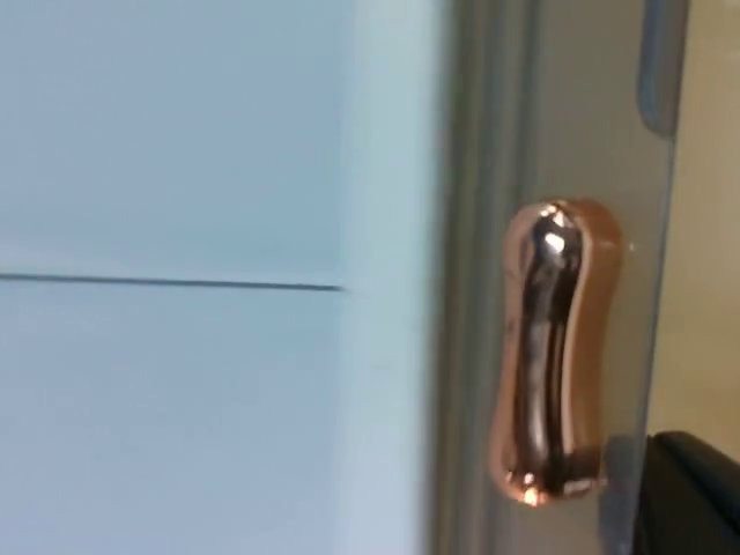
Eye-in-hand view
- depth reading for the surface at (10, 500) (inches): 14.9
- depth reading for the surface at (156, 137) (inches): 14.8
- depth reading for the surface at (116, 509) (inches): 16.1
